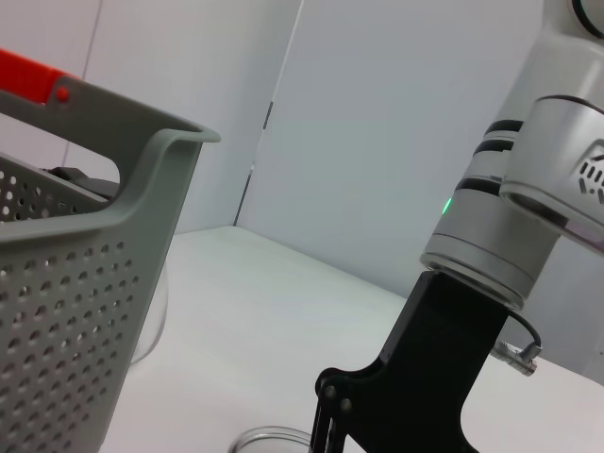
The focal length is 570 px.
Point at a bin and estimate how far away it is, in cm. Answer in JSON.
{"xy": [85, 245], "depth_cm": 22.0}
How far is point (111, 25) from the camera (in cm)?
53.5
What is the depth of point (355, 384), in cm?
29.2
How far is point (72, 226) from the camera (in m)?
0.20
